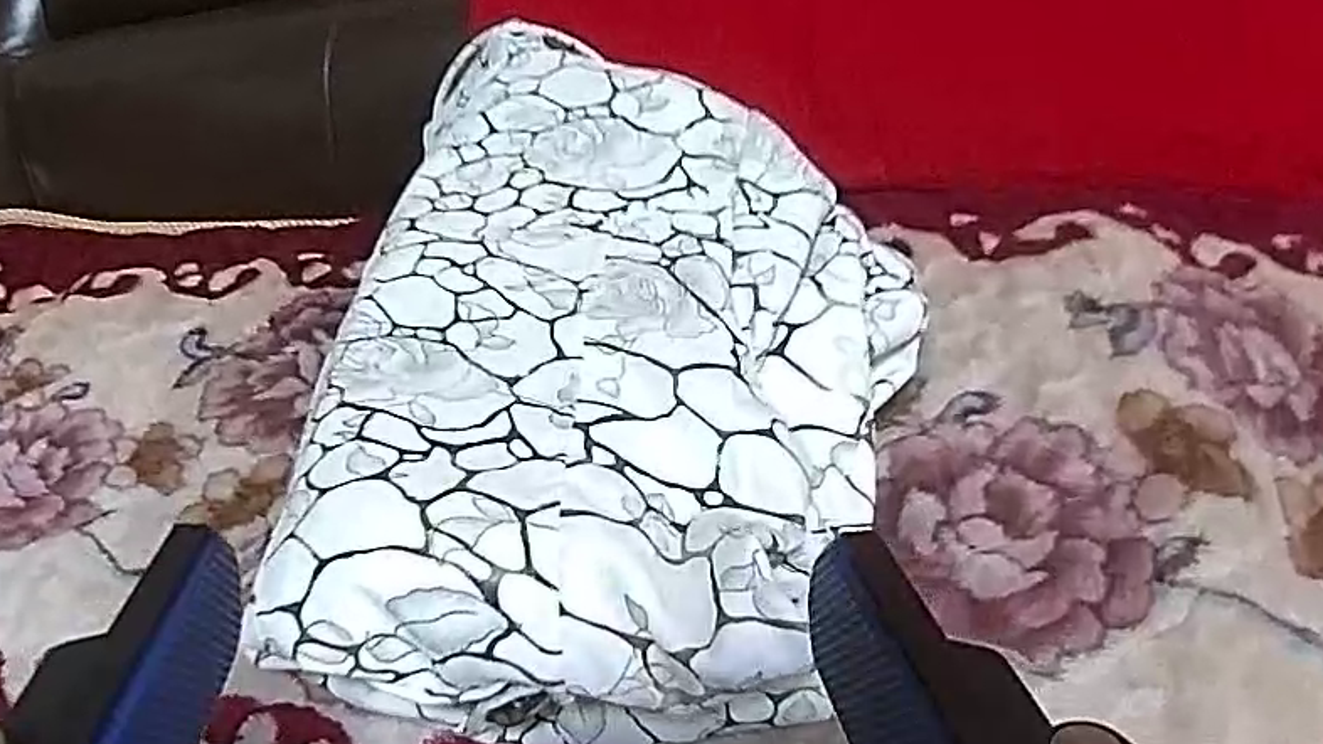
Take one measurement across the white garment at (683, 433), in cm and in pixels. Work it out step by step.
Real span ≈ 21.9 cm
Edges: (338, 333), (870, 488)
Apparent span = √((870 - 338)² + (488 - 333)²) = 554 px
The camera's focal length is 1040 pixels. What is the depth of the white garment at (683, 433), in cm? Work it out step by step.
Distance from the camera = focal length · real span / apparent span = 1040 · 21.9 / 554 = 41.1 cm
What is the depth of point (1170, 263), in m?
0.465
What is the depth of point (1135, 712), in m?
0.294
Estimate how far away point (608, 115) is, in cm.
50.6
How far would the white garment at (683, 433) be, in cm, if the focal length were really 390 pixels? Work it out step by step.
Distance from the camera = focal length · real span / apparent span = 390 · 21.9 / 554 = 15.4 cm
